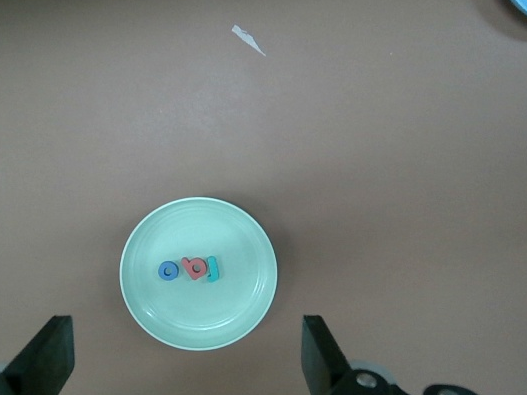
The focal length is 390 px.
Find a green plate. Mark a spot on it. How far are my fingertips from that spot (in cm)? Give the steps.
Where the fingertips would meet: pixel (188, 323), depth ≈ 16.4 cm
Green plate: pixel (206, 312), depth ≈ 51.4 cm
Ahead = object depth - fingertip depth = 51.4 - 16.4 = 35.0 cm
Right of the fingertips ≈ 0.2 cm
Down from the fingertips ≈ 11.7 cm
Total distance = sqrt(ahead^2 + right^2 + down^2) = sqrt(35.0^2 + 0.2^2 + 11.7^2) = 36.9 cm
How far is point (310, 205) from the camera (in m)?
0.51
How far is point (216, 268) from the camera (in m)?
0.50
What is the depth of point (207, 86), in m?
0.50
